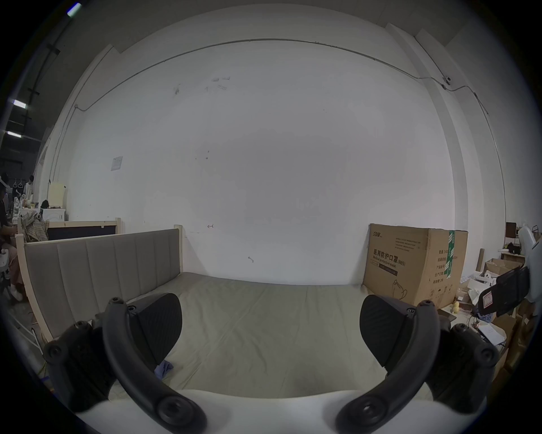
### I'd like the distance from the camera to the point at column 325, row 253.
114.5 centimeters.

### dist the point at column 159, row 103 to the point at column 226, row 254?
About 179.7 centimeters.

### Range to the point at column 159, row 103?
Roughly 119.9 centimeters.

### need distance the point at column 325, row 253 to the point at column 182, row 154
About 143.4 centimeters.

